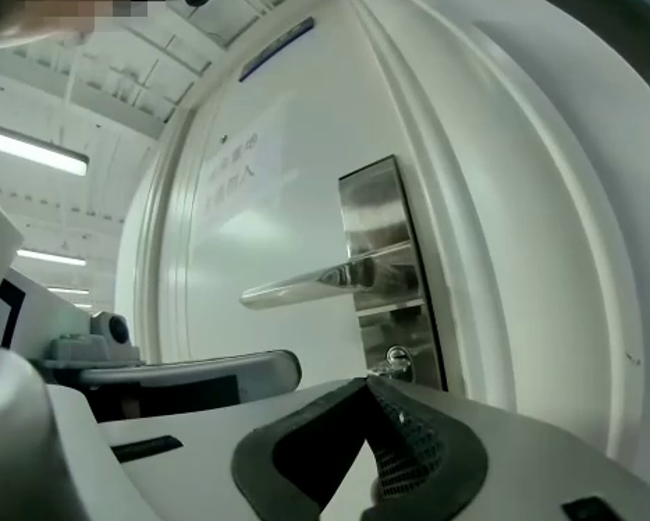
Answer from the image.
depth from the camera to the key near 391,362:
158 mm
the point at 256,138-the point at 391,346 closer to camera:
the point at 391,346
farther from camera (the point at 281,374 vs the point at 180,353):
the point at 180,353
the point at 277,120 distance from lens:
357 mm
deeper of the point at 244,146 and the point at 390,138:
the point at 244,146
